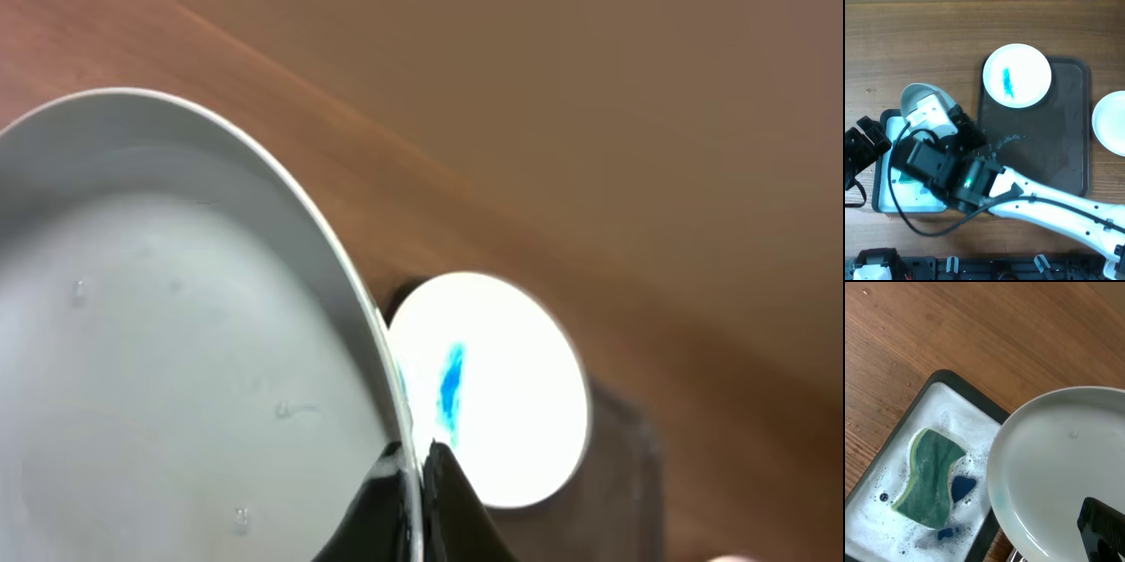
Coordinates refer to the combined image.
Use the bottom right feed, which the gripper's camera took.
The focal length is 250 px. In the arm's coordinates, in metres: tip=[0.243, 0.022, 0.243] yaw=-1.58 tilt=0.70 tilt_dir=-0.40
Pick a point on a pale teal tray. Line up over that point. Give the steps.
Pale teal tray: pixel (873, 515)
Spot straight below the gripper: (893, 480)
Offset right in the image: about -0.022 m
Offset up in the image: about -0.043 m
Image right, in the arm's axes = (cos(yaw), sin(yaw)) = (cos(-1.58), sin(-1.58)) = (-0.009, -1.000)
Image up, in the arm's axes = (-sin(yaw), cos(yaw)) = (1.000, -0.009)
Move = offset right * image right + offset up * image up = -0.022 * (-0.009, -1.000) + (-0.043) * (1.000, -0.009) = (-0.043, 0.022) m
Target = tip + move = (0.243, 0.022) + (-0.043, 0.022) = (0.200, 0.044) m
Distance to move = sqrt((-0.043)^2 + 0.022^2) = 0.048 m
Lined up to begin with (within 0.02 m)? 0.048 >= 0.02, so no
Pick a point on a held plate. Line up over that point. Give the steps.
Held plate: pixel (1102, 469)
Spot straight below the gripper: (893, 480)
Offset right in the image: about 0.155 m
Offset up in the image: about 0.017 m
Image right, in the arm's axes = (cos(yaw), sin(yaw)) = (cos(-1.58), sin(-1.58)) = (-0.009, -1.000)
Image up, in the arm's axes = (-sin(yaw), cos(yaw)) = (1.000, -0.009)
Move = offset right * image right + offset up * image up = 0.155 * (-0.009, -1.000) + 0.017 * (1.000, -0.009) = (0.016, -0.155) m
Target = tip + move = (0.243, 0.022) + (0.016, -0.155) = (0.259, -0.133) m
Distance to move = sqrt(0.016^2 + (-0.155)^2) = 0.156 m
Lined up to begin with (within 0.02 m)? 0.156 >= 0.02, so no
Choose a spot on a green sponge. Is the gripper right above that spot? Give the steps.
Green sponge: pixel (930, 476)
Spot straight below the gripper: (893, 480)
Offset right in the image: about 0.045 m
Offset up in the image: about 0.006 m
Image right, in the arm's axes = (cos(yaw), sin(yaw)) = (cos(-1.58), sin(-1.58)) = (-0.009, -1.000)
Image up, in the arm's axes = (-sin(yaw), cos(yaw)) = (1.000, -0.009)
Move = offset right * image right + offset up * image up = 0.045 * (-0.009, -1.000) + 0.006 * (1.000, -0.009) = (0.006, -0.045) m
Target = tip + move = (0.243, 0.022) + (0.006, -0.045) = (0.249, -0.023) m
Distance to move = sqrt(0.006^2 + (-0.045)^2) = 0.045 m
Lined up (within 0.02 m)? 0.045 >= 0.02, so no
